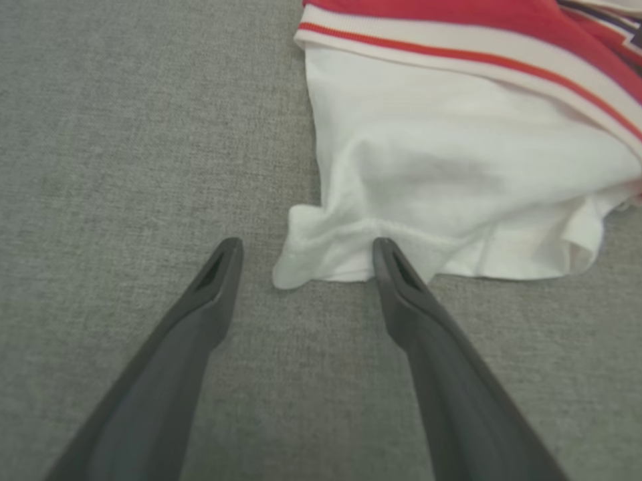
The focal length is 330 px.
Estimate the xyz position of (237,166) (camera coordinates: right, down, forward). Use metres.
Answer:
(-0.029, -0.026, 0.112)

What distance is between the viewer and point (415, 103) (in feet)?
0.366

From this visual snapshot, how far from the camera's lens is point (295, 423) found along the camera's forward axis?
9.0cm

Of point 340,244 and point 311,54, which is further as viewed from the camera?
point 311,54

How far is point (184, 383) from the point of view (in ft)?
0.216

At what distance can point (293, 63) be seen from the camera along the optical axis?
0.442 feet

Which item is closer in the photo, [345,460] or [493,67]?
[345,460]

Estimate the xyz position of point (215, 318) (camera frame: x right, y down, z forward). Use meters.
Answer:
(-0.026, 0.019, 0.078)

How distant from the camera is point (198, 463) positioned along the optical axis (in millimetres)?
83

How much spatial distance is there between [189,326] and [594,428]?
12.2cm

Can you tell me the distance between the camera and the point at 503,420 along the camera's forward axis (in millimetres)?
59

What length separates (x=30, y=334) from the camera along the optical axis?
0.279ft

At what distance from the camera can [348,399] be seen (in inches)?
3.69

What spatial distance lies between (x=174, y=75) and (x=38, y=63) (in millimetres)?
58

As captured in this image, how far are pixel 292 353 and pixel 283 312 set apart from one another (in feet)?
0.039

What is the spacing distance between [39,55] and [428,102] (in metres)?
0.158

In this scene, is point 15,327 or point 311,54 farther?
point 311,54

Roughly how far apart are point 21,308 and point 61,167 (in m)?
0.048

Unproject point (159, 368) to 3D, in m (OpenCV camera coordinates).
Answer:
(-0.032, 0.025, 0.062)

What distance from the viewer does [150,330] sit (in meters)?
0.090

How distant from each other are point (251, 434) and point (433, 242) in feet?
0.249
